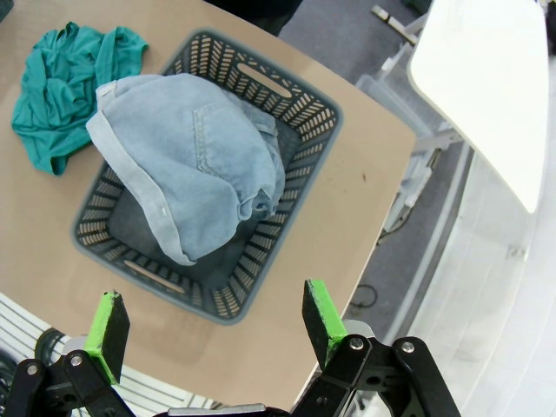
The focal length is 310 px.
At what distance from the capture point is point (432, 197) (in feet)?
5.428

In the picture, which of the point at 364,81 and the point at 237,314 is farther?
the point at 364,81

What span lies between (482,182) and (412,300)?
79.5 centimetres

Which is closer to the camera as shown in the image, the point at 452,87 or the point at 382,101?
the point at 452,87

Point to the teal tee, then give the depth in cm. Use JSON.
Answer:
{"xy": [60, 90], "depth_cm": 34.0}

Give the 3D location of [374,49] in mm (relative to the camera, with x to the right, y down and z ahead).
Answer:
(547, -923, 1551)

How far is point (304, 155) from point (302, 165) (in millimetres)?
23

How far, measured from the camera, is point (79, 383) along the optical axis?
0.072 meters

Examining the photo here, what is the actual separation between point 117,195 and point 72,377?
37.3 centimetres

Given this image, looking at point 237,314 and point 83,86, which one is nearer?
point 237,314

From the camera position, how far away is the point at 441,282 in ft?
5.001

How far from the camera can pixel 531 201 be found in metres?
0.687

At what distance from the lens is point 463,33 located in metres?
0.631

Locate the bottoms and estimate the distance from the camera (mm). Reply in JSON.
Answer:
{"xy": [188, 170], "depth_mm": 294}

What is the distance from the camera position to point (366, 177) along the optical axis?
523mm

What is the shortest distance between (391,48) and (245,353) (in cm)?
178.0

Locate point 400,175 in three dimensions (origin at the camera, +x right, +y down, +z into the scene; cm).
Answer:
(22.5, -7.2, 54.3)

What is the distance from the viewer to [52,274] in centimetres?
38.6

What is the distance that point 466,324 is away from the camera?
4.086ft
